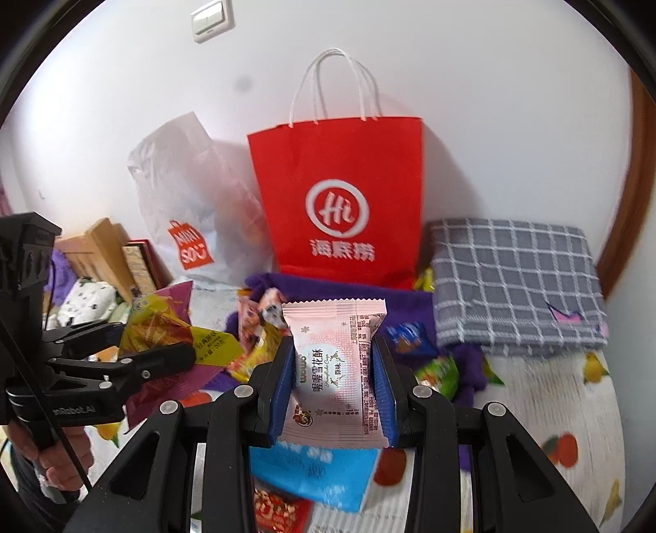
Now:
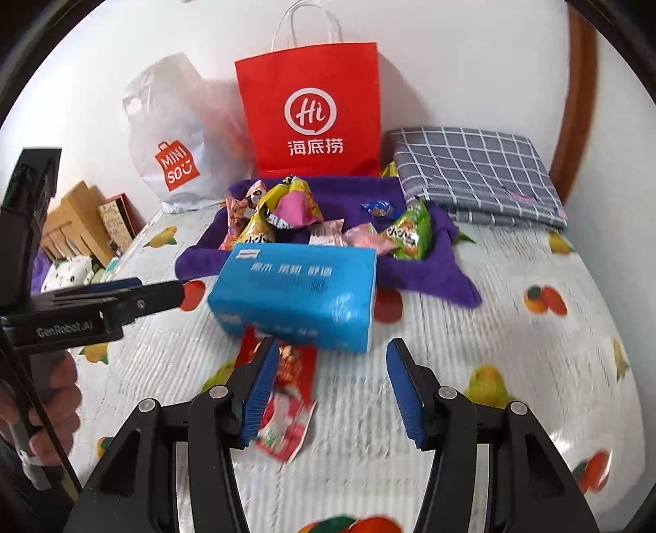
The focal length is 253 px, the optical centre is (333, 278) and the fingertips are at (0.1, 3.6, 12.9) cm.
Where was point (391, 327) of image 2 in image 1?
[388, 490]
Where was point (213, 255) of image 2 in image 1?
[220, 379]
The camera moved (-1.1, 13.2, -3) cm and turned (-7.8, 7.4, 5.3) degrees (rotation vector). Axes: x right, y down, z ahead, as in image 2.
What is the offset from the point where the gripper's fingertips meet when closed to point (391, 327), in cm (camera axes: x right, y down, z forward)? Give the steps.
Match in image 1: (388, 490)
Lens distortion: too large to triangulate
Depth ≈ 24.9 cm
Right of the camera ≈ 5.9 cm
Down from the camera ≈ 5.0 cm
From the fingertips = (right, down, depth) − fingertips = (5.9, 5.0, 24.9) − (0.1, 3.6, 12.9) = (5.8, 1.4, 12.0) cm
Would the fingertips close on that exact spot? no
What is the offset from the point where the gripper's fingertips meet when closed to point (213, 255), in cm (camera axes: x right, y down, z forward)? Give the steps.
Match in image 1: (220, 379)
Lens distortion: too large to triangulate
Depth ≈ 29.7 cm
Right of the camera ≈ -15.3 cm
Down from the camera ≈ -3.0 cm
From the fingertips = (right, down, depth) − fingertips = (-15.3, -3.0, 29.7) − (0.1, 3.6, 12.9) = (-15.4, -6.6, 16.8) cm
Would the fingertips close on that exact spot? no
